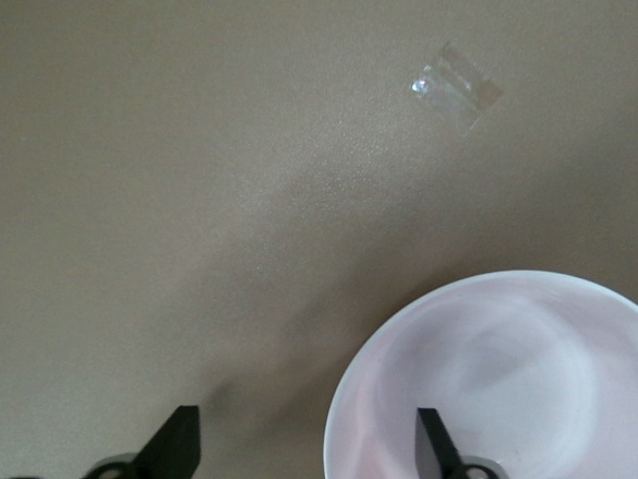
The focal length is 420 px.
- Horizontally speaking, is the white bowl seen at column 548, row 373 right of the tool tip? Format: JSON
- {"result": true}
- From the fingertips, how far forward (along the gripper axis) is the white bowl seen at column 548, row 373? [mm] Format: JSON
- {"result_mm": 8}
